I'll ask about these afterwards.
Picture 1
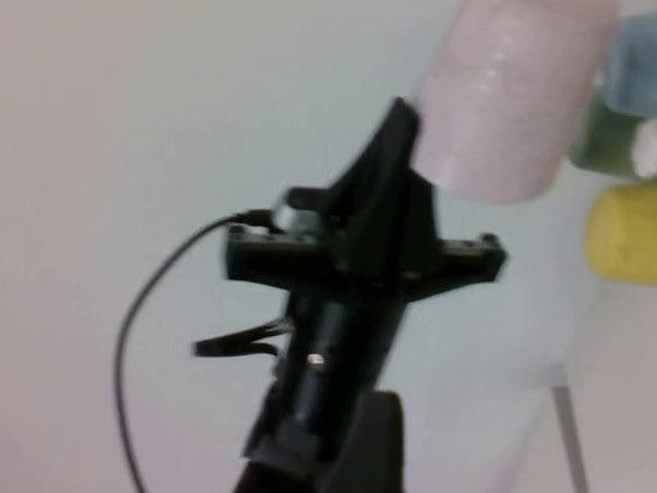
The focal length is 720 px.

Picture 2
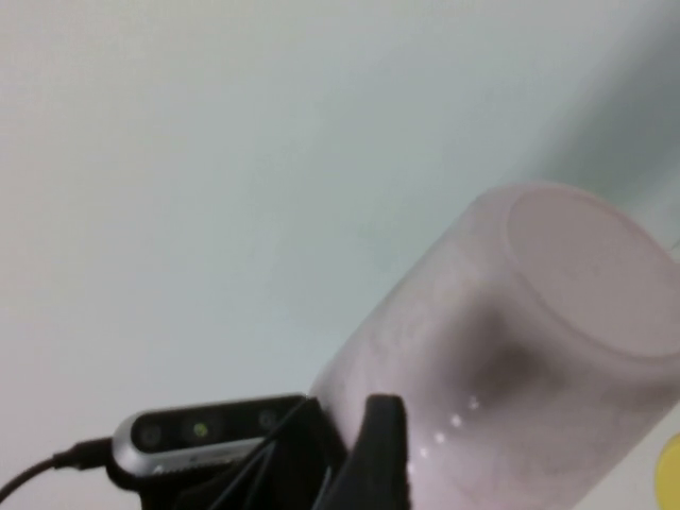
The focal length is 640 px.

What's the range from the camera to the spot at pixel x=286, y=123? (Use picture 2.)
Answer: Approx. 36 cm.
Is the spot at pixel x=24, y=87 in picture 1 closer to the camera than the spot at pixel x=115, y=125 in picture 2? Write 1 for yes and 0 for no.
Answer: 0
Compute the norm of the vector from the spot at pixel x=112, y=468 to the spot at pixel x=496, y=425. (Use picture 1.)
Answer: Approx. 46 cm.
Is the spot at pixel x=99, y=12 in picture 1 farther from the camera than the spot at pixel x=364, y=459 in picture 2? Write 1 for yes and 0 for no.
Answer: 1
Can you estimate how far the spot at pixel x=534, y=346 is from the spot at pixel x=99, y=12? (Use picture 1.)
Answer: Approx. 56 cm.
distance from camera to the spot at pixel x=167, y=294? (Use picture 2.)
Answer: Approx. 43 cm.
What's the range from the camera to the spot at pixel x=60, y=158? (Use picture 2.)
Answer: Approx. 37 cm.
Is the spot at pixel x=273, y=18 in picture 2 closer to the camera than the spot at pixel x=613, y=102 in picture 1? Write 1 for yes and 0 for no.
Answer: 1
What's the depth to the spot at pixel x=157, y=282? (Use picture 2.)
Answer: Approx. 42 cm.
